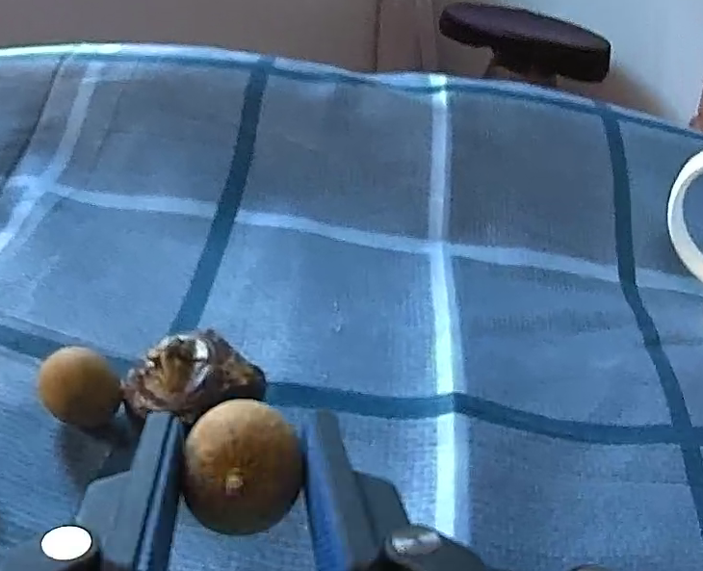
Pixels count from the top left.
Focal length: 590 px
distance camera to the small brown fruit at pixel (241, 467) (millimetres): 105
depth reading for the spot at pixel (200, 17) (millimetres): 1528
the spot at pixel (282, 323) observed depth (millimetres): 232
the tablecloth at pixel (446, 297) to the spot at pixel (229, 552) depth separation (millimetres): 103
camera depth of the spot at pixel (173, 174) (millimetres): 293
camera range gap the spot at pixel (364, 41) over the spot at pixel (435, 438) (millimetres): 2080
viewer distance to the spot at pixel (484, 20) (millimetres): 1837
